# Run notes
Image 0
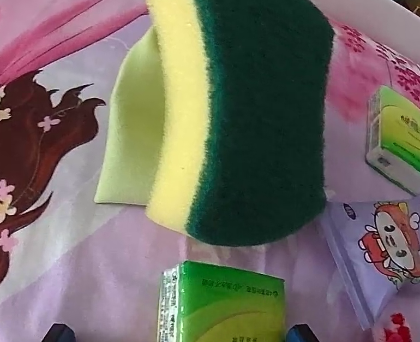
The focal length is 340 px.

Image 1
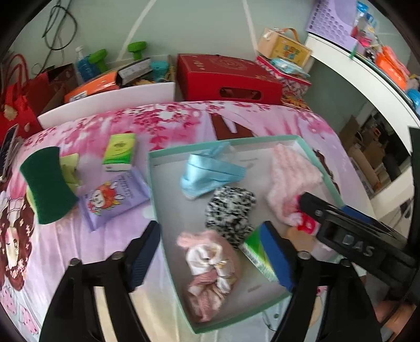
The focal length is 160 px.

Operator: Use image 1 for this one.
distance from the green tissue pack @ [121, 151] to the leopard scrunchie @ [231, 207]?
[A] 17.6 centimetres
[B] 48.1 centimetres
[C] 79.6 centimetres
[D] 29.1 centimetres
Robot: A
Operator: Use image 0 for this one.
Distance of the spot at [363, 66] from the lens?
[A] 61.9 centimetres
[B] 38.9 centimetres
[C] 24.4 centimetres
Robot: C
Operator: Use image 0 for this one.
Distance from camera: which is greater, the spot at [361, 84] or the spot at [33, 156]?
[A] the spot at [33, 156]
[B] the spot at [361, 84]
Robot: B
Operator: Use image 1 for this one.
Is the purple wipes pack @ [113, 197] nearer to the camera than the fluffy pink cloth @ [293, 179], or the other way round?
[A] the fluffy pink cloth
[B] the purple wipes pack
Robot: B
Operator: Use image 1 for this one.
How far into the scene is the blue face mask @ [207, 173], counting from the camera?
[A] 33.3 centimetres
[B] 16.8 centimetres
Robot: B
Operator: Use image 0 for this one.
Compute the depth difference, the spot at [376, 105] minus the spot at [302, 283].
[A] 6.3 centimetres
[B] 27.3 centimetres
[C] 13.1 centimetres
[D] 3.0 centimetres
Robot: A
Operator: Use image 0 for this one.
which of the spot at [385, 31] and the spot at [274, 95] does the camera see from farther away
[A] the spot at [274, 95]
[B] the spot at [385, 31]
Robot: B
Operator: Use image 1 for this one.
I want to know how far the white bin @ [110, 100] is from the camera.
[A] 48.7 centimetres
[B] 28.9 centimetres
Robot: B
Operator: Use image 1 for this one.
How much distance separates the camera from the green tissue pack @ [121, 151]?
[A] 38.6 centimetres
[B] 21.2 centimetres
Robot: B
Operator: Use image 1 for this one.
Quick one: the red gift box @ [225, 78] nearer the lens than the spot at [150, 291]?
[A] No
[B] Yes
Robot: A
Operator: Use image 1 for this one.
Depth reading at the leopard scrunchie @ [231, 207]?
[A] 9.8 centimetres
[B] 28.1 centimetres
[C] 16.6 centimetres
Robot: C
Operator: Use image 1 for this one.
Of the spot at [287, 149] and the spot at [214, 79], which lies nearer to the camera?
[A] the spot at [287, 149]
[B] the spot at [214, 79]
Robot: A
